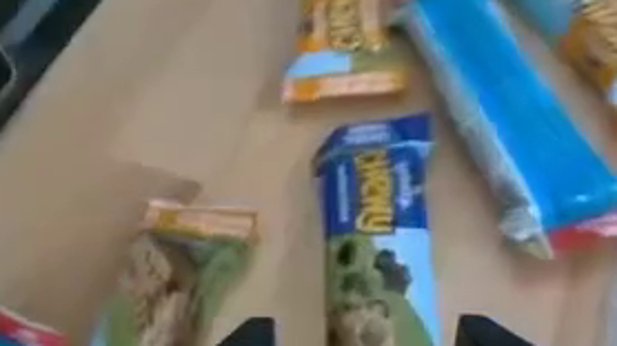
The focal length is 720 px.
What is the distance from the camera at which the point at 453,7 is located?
25.7 cm

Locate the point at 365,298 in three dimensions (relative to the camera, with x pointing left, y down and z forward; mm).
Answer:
(-16, 36, 202)

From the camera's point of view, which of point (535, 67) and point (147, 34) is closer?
point (535, 67)

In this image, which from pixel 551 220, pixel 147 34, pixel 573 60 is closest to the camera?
pixel 551 220

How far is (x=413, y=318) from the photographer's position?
197 mm

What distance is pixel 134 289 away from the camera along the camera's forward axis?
215 mm

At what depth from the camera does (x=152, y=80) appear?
0.939ft

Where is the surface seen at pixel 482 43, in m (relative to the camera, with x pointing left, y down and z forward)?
(-0.057, -0.043, 0.243)

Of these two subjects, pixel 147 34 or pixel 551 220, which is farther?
pixel 147 34

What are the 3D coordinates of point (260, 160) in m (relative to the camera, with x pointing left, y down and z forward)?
(0.017, -0.004, 0.253)

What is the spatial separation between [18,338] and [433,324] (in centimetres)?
12.3

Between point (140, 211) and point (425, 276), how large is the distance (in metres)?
0.10

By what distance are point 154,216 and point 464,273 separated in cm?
10.5

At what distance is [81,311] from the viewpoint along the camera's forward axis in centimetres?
23.0

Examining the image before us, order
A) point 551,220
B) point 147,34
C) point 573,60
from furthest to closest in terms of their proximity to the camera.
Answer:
point 147,34 → point 573,60 → point 551,220

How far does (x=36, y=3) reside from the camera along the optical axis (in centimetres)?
30.0

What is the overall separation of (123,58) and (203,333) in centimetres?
13.4

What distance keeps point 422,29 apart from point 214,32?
8.8cm

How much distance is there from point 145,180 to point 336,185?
73 millimetres

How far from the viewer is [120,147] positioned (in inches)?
10.57

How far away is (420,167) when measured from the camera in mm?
229

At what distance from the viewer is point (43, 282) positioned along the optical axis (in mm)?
239

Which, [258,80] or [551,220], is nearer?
[551,220]
